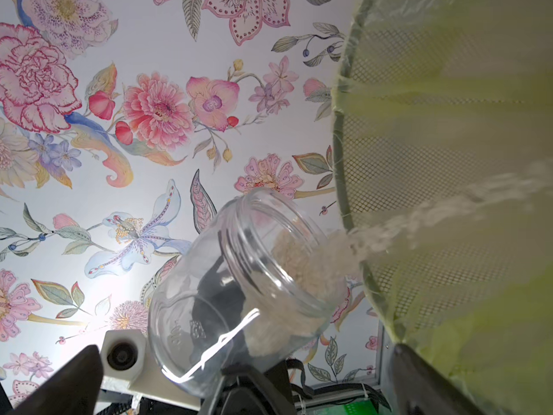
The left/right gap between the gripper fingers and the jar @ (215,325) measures 1.5 centimeters to the left.
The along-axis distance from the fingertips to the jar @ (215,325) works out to 3.6 centimeters.
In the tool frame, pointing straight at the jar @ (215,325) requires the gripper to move down.
